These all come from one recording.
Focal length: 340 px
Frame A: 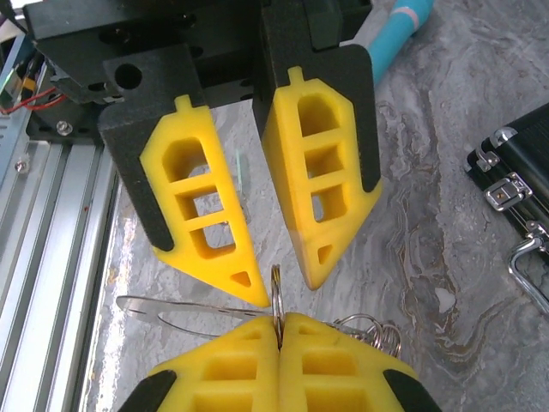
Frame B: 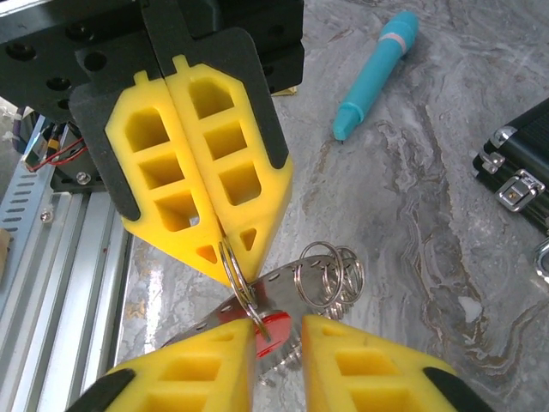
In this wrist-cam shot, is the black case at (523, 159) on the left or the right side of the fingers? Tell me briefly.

Right.

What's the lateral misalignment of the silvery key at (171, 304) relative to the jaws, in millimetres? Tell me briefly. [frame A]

Just about 84 millimetres to the left.

